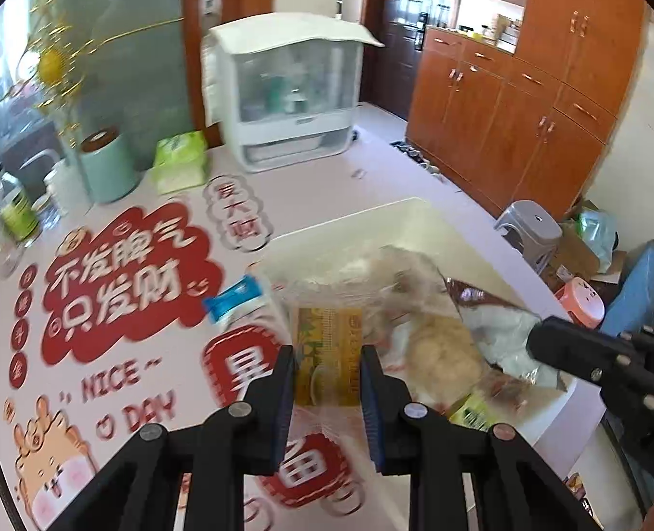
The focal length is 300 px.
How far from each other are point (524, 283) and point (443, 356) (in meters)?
0.245

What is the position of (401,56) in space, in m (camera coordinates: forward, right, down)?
(2.297, 0.730, -2.048)

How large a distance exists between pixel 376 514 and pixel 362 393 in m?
0.224

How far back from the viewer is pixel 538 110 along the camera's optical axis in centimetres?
114.2

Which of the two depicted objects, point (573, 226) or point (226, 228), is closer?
point (226, 228)

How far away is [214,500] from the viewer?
43 mm

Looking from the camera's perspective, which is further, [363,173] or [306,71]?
[363,173]

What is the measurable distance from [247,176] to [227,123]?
4.40 inches

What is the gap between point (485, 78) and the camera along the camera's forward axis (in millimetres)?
1335

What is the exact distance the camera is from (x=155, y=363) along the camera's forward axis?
0.289 m

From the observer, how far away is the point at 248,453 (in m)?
0.062

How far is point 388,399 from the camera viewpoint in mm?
81

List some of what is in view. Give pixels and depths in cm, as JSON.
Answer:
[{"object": "white appliance", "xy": [290, 94], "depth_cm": 46.5}, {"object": "mint canister", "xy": [108, 169], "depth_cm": 43.0}, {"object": "green tissue pack", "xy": [180, 162], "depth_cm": 46.2}, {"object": "printed tablecloth", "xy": [117, 286], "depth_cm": 35.1}, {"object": "white bin", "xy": [372, 217], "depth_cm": 35.9}, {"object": "yellow snack packet", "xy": [327, 346], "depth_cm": 10.6}]

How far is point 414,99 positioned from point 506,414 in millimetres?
2211

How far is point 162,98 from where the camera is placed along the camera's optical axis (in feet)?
1.647

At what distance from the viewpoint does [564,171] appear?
115.1cm

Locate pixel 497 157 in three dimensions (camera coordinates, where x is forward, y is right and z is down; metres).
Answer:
(1.526, 1.050, -0.679)

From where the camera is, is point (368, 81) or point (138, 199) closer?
point (138, 199)
